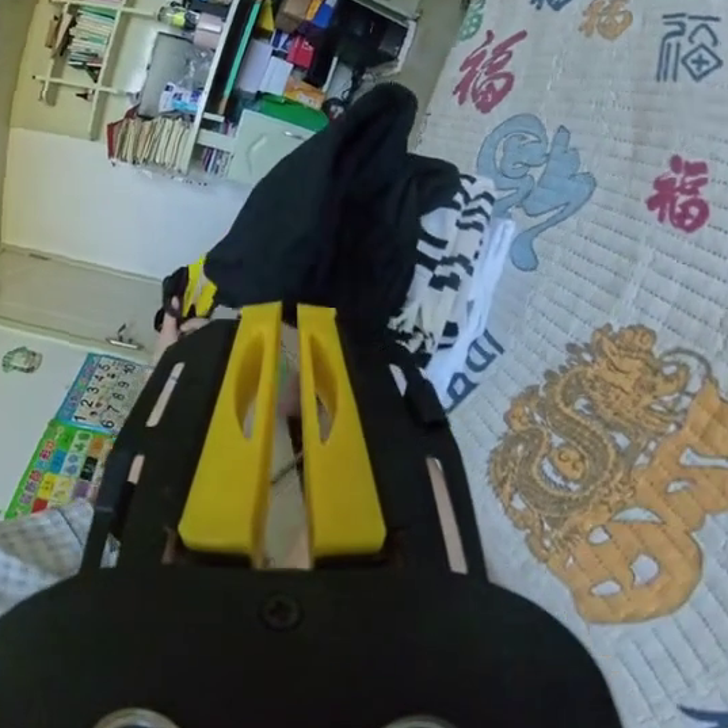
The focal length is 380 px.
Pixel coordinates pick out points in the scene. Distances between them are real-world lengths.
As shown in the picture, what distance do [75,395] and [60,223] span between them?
1.375 m

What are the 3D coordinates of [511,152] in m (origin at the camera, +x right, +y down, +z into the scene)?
(0.144, -0.187, 0.309)

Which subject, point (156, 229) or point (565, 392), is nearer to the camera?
point (565, 392)

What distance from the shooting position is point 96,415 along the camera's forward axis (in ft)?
3.936

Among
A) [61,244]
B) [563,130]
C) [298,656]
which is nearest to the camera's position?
[298,656]

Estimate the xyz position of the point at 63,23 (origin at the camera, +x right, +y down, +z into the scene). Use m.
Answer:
(-1.463, -1.733, 1.013)

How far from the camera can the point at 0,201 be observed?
1.501 meters

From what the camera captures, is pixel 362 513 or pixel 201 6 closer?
pixel 362 513

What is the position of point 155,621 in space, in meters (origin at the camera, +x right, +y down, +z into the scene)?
(-0.027, 0.038, 0.042)

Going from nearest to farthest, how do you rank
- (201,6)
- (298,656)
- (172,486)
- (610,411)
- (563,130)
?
(298,656), (172,486), (610,411), (563,130), (201,6)

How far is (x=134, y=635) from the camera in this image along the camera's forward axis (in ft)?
0.130

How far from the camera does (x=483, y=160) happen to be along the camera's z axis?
0.343 meters

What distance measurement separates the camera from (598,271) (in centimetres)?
23.3

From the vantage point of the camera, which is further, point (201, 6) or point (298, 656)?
point (201, 6)

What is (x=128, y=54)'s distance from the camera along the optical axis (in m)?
1.326

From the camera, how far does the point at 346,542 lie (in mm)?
62

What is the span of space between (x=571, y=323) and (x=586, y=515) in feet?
0.411

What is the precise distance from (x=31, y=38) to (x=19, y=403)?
204.0cm

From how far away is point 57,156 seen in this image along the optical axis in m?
1.524

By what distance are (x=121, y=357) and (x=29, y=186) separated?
138.4 cm

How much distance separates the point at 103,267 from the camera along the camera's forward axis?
2.039m

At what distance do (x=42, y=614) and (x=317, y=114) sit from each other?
2126mm

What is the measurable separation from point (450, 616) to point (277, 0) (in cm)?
219.3
